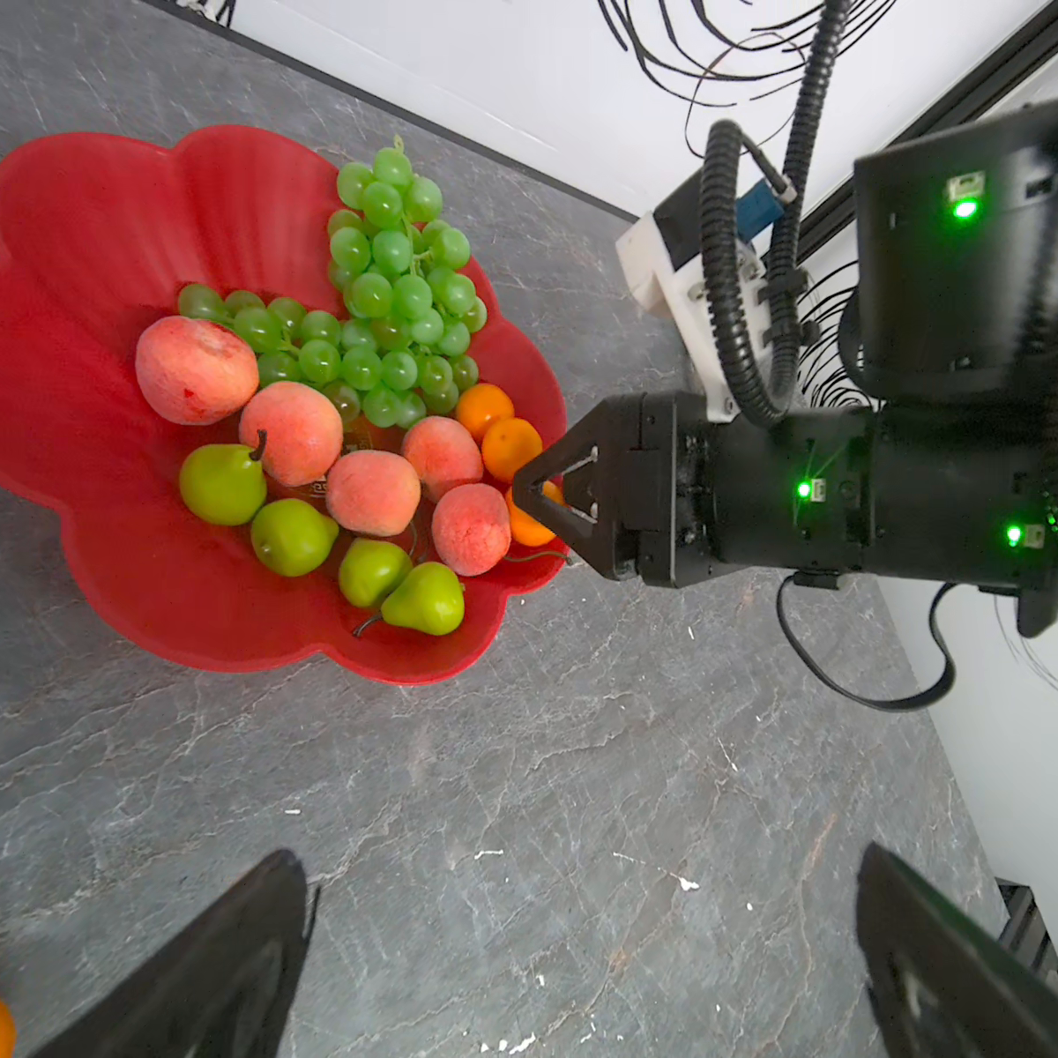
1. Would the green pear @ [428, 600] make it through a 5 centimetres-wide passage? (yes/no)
yes
